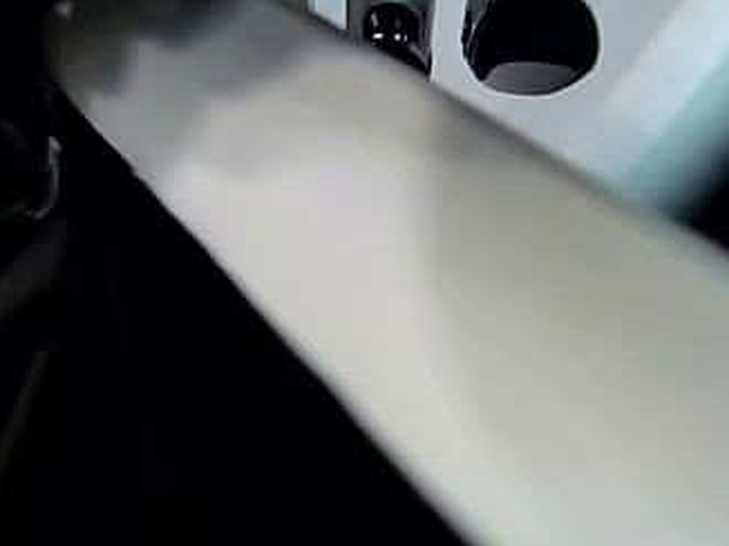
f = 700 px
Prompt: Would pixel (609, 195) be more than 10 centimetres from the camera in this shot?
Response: no

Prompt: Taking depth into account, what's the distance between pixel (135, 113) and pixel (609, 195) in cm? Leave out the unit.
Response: 4.1

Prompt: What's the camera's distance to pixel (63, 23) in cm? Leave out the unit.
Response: 6.4

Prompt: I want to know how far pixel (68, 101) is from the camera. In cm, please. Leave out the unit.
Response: 7.1

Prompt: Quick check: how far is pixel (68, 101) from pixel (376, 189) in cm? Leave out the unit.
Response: 4.0

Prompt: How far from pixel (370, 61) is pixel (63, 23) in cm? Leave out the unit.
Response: 3.2

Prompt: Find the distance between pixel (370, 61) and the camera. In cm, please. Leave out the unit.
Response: 5.4

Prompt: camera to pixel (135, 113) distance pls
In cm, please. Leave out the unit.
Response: 6.2

